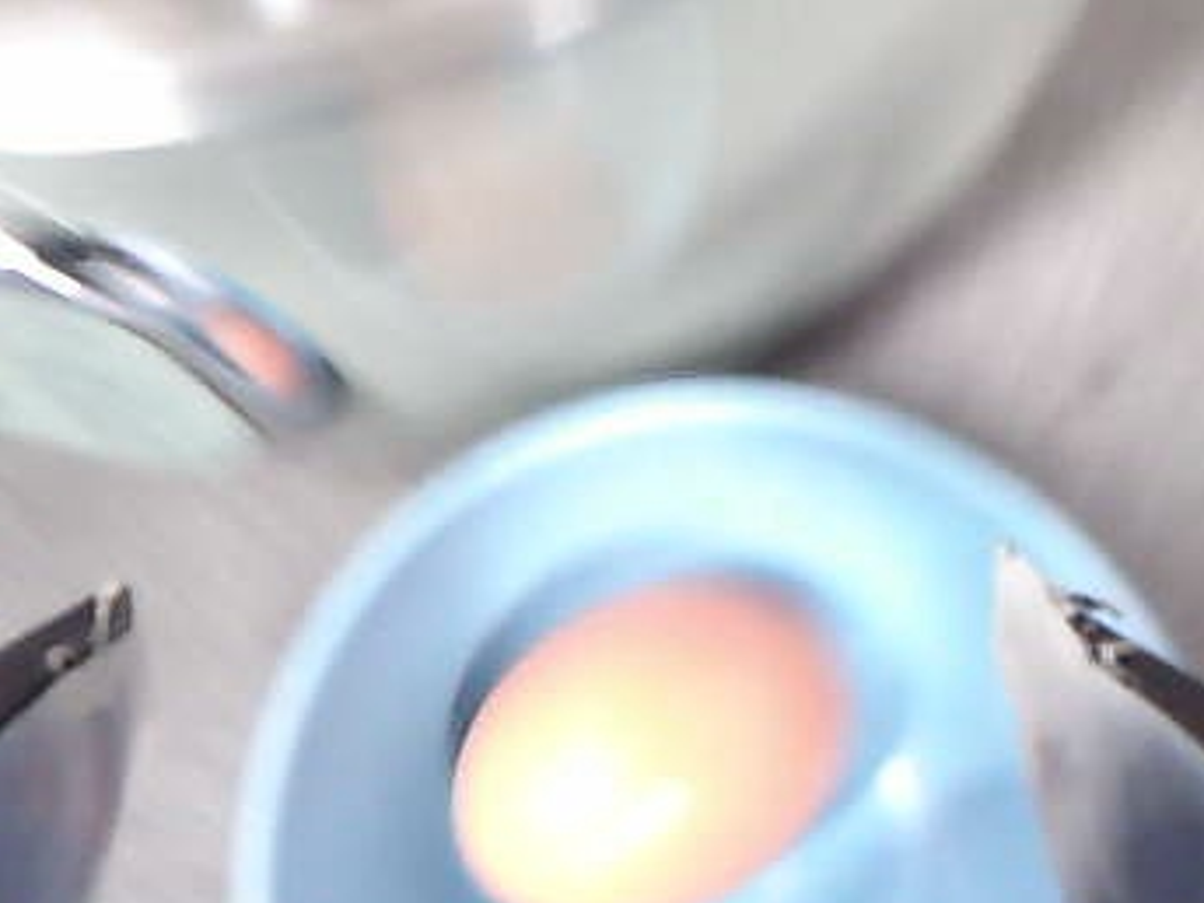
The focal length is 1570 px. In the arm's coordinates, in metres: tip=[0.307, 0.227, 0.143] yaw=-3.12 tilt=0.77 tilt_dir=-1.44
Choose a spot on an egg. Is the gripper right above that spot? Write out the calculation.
Egg: pixel (663, 747)
Spot straight below the gripper: (648, 761)
Offset right in the image ~ 0.002 m
Offset up in the image ~ 0.002 m
Image right, in the arm's axes = (cos(yaw), sin(yaw)) = (cos(-3.12), sin(-3.12)) = (-1.000, -0.022)
Image up, in the arm's axes = (-sin(yaw), cos(yaw)) = (0.022, -1.000)
Move = offset right * image right + offset up * image up = 0.002 * (-1.000, -0.022) + 0.002 * (0.022, -1.000) = (-0.002, -0.002) m
New position = tip + move = (0.307, 0.227) + (-0.002, -0.002) = (0.305, 0.225) m
Distance to move = sqrt((-0.002)**2 + (-0.002)**2) = 0.003 m
Lined up (within 0.02 m)? 0.003 < 0.02, so yes
